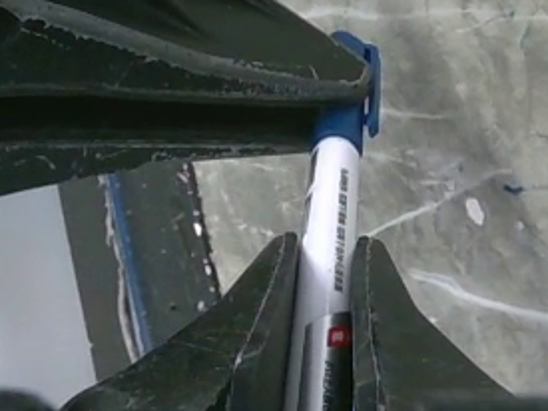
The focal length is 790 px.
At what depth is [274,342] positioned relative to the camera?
0.11 metres

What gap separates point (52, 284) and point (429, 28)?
290 millimetres

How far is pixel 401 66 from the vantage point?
23.5 centimetres

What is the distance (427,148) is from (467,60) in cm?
2.9

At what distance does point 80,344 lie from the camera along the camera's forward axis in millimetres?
422

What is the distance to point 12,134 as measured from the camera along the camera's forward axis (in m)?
0.14

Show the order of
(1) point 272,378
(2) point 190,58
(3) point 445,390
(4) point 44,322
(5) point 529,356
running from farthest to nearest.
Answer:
(4) point 44,322 → (5) point 529,356 → (2) point 190,58 → (1) point 272,378 → (3) point 445,390

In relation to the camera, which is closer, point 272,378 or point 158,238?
point 272,378

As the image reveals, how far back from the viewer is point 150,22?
0.15 metres

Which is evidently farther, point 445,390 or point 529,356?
point 529,356

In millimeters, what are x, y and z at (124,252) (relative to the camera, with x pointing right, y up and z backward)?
(-68, -21, -372)

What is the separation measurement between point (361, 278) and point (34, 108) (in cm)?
6.5

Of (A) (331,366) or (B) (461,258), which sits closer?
(A) (331,366)

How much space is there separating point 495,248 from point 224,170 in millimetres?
129

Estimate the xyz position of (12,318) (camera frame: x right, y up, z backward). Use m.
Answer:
(-0.156, -0.067, -0.494)

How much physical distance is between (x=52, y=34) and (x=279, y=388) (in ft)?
0.21

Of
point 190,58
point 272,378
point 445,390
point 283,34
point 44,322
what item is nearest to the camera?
point 445,390

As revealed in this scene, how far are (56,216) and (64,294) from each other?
4.1 cm

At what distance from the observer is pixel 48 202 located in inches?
17.17

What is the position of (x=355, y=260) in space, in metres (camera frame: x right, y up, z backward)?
(0.014, -0.009, -0.135)

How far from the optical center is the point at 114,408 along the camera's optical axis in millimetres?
76

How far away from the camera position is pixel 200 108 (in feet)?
0.51

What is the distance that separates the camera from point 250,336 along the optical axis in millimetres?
101
